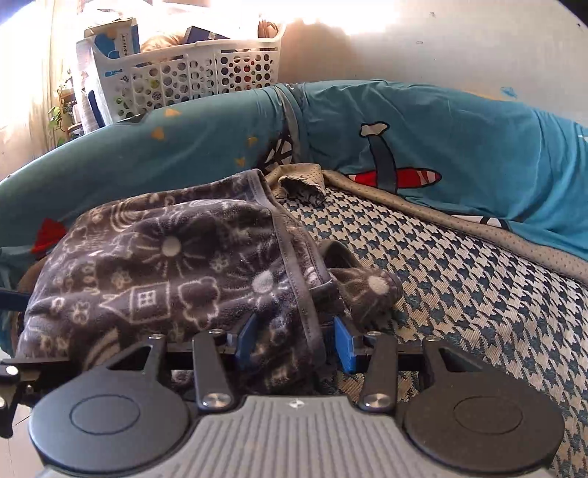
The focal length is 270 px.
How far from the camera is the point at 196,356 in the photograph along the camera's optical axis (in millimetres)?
78

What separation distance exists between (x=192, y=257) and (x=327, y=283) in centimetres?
10.3

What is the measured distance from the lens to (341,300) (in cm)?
16.9

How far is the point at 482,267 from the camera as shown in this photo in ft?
0.789

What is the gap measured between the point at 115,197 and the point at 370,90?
40.5 centimetres

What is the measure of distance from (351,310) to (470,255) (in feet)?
0.597

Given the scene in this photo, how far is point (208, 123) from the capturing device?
1.205 feet

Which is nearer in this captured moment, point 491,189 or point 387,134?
point 491,189

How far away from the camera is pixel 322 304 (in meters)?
0.164

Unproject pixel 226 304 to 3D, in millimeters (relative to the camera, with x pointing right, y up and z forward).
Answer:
(-44, -30, 171)

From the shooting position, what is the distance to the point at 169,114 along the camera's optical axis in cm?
33.0

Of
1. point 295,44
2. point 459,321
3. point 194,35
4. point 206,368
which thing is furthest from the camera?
point 295,44

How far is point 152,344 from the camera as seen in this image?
3.21 inches

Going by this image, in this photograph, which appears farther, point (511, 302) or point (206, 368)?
point (511, 302)

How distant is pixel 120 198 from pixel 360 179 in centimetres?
35.2

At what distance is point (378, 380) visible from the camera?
6.7 centimetres

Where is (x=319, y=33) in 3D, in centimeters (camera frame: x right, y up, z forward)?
(5.1, 47.4, 44.1)

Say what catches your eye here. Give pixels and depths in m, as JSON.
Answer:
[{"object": "houndstooth mat", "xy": [459, 279], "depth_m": 0.234}]
